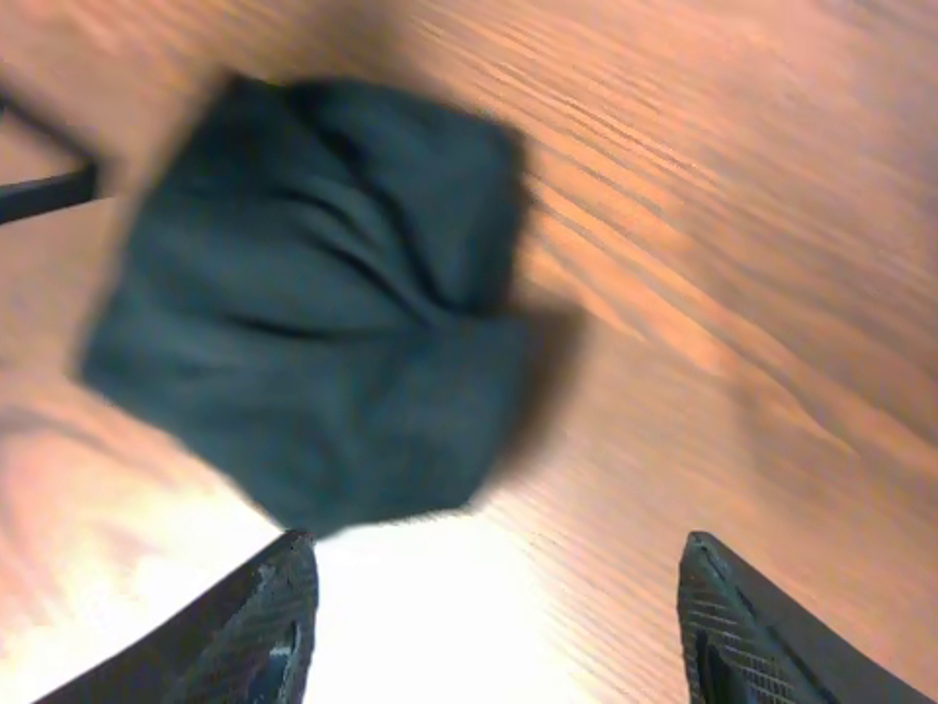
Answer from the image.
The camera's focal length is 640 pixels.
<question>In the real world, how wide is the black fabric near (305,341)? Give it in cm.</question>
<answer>18.0 centimetres</answer>
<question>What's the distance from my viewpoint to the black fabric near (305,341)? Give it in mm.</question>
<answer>266 millimetres</answer>
